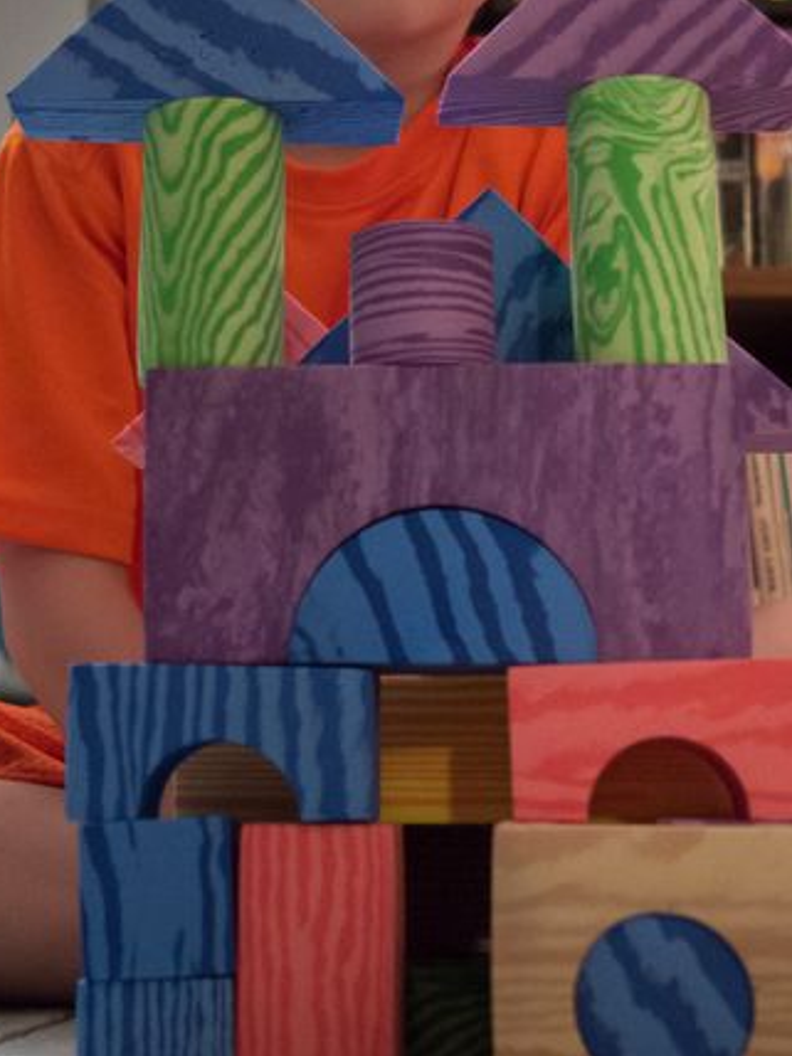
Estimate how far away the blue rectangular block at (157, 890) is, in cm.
56.9
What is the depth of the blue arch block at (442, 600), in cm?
57.8
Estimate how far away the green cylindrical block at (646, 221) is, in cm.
62.0
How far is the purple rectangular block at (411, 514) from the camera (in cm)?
58.6
